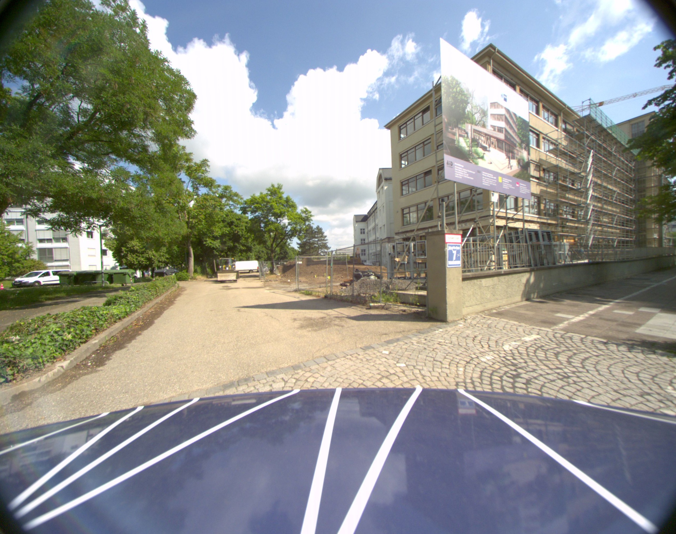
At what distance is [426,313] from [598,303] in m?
5.53

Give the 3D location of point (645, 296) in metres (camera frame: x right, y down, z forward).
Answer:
(10.22, 0.90, 7.92)

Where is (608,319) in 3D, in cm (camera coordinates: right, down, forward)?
(616, 113, 543)

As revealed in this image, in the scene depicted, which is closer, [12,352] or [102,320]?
[12,352]

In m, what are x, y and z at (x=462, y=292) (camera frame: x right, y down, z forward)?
(2.72, 0.50, 5.25)

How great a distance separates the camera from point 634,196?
4874cm

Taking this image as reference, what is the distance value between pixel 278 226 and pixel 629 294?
2659 centimetres

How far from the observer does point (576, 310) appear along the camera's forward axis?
20.3ft

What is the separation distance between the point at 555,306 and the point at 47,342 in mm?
10785

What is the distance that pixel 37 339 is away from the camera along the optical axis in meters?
3.39

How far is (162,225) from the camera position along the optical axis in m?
12.5

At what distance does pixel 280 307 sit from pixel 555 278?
31.7 feet

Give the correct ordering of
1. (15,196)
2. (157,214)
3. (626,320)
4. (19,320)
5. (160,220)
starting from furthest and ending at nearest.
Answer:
1. (157,214)
2. (160,220)
3. (19,320)
4. (15,196)
5. (626,320)

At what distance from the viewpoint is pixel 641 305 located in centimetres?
660

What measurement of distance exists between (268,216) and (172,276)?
1332cm

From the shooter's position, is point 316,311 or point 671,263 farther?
point 671,263

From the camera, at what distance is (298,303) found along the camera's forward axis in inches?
376

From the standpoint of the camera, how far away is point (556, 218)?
91.8 ft

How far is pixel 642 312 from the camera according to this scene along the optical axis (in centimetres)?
583

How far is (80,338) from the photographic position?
3946 mm

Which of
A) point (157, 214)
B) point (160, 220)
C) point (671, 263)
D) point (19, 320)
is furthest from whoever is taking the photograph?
point (671, 263)

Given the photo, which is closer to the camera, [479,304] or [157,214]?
[479,304]

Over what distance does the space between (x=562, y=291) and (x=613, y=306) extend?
1.93m
